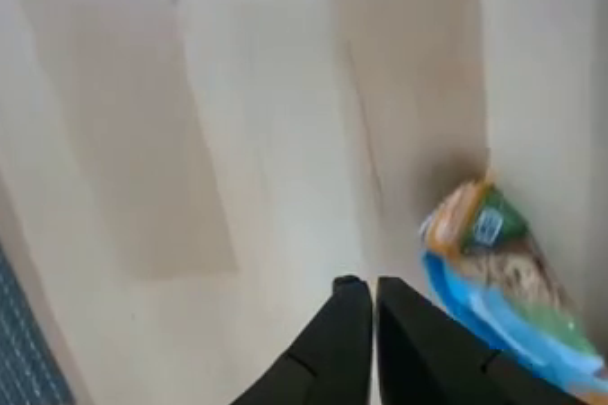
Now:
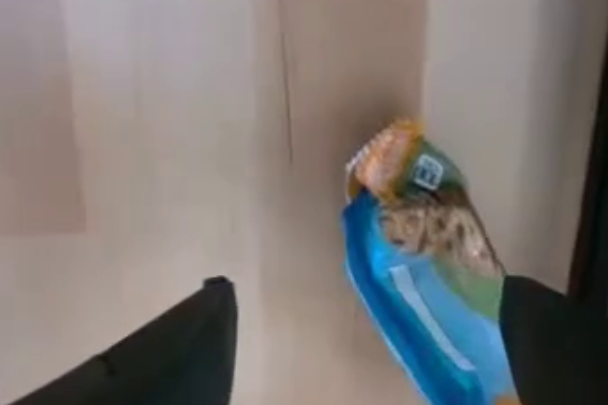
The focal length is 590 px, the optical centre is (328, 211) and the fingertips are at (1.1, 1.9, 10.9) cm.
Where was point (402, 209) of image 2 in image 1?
[467, 259]
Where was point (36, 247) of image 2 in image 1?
[208, 282]
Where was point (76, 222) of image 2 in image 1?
[231, 264]
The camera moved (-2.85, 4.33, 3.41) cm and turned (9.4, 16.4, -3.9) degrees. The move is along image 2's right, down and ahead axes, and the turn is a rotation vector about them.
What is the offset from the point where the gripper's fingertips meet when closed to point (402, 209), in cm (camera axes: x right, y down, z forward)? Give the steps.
In image 1: (467, 259)
Lens distortion: small
Corrected for the turn = (467, 259) rotated by (-9.4, -16.4, 3.9) degrees = (290, 360)
Disparity in y = 360 - 209 = 151 px
Pixels from centre = 360 - 211 = 149 px
Depth = (focal length · move down - pixels from centre · move ahead) / disparity = (590 · 4.33 - 149 · 3.41) / 151 = (2554.7 - 508.09) / 151 = 2046.61 / 151 = 13.6 cm
Right of the camera = (x - centre x) · depth / focal length = (402 - 328) · 13.6 / 590 = 1.7 cm
Down from the camera = (y - centre y) · depth / focal length = (209 - 211) · 13.6 / 590 = 0.0 cm
From the fingertips = (right, down, depth) - fingertips = (1.7, 0.0, 13.6) - (1.1, 1.9, 10.9) = (0.6, -1.9, 2.7) cm
Between the fingers? no
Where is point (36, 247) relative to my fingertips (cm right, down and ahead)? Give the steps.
In image 1: (208, 282)
Lens distortion: small
Corrected for the turn = (208, 282) rotated by (-9.4, -16.4, 3.9) degrees = (-2, 382)
Disparity in y = 382 - 247 = 135 px
Pixels from centre = 382 - 211 = 171 px
Depth = (focal length · move down - pixels from centre · move ahead) / disparity = (590 · 4.33 - 171 · 3.41) / 135 = (2554.7 - 583.11) / 135 = 1971.59 / 135 = 14.6 cm
Right of the camera = (x - centre x) · depth / focal length = (36 - 328) · 14.6 / 590 = -7.2 cm
Down from the camera = (y - centre y) · depth / focal length = (247 - 211) · 14.6 / 590 = 0.9 cm
From the fingertips = (right, down, depth) - fingertips = (-7.2, 0.9, 14.6) - (1.1, 1.9, 10.9) = (-8.3, -1.0, 3.7) cm
Between the fingers? no
